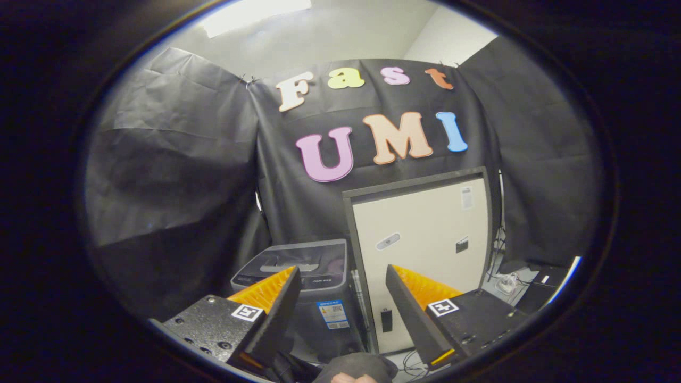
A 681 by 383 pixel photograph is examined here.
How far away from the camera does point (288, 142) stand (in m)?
0.424

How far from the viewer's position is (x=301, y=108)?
0.396m

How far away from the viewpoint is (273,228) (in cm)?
43.5

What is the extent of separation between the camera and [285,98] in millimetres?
389

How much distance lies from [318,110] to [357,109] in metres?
0.100

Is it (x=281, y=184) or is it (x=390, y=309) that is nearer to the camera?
(x=390, y=309)

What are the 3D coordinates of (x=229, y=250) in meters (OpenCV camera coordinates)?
(-0.302, 0.156, 0.367)

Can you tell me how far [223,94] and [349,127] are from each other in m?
0.420

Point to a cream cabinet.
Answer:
[426,234]

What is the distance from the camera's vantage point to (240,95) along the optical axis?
0.356 meters

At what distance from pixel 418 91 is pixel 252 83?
1.616 feet

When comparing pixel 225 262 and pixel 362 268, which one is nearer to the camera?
pixel 362 268

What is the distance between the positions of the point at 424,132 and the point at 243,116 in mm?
487

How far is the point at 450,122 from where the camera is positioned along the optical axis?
0.364 meters

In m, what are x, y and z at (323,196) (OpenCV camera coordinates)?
(-0.054, -0.006, 0.437)

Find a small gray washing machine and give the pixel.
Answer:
(298, 287)

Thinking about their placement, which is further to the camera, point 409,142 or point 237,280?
point 409,142

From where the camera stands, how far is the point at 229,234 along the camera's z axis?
37.5 cm

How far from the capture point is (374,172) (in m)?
0.415
